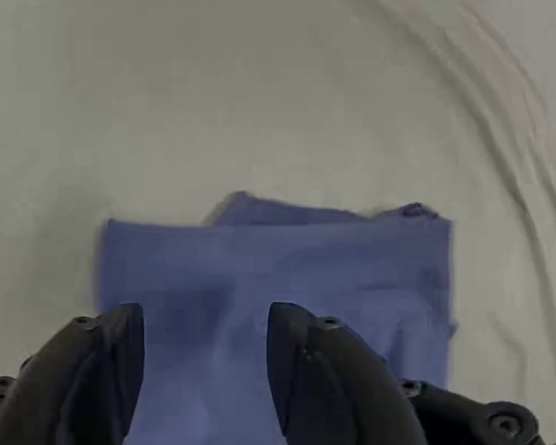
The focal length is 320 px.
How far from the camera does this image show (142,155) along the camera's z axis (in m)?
0.233

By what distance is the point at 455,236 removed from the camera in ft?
0.901

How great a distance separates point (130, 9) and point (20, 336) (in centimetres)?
33.7

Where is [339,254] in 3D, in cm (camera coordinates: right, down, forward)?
(4.8, 2.5, 24.8)

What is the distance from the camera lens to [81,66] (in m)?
0.234

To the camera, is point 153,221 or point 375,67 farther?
point 375,67

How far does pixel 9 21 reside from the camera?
0.726ft

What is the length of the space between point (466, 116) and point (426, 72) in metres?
0.062

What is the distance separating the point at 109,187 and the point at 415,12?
1.269 feet

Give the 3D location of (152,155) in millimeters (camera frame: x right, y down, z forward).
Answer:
(-99, -52, 234)

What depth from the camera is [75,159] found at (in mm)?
224

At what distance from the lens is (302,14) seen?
0.276 m

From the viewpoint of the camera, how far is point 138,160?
0.232 metres

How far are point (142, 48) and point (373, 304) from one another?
30.5cm

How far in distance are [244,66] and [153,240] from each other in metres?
0.169

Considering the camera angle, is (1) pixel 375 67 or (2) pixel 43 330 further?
(1) pixel 375 67

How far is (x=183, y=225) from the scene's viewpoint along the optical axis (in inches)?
9.18

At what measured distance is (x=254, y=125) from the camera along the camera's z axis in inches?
9.83

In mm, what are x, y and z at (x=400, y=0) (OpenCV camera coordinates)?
(165, -252, 307)

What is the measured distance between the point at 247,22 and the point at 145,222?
0.212 meters

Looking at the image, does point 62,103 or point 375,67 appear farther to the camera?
point 375,67
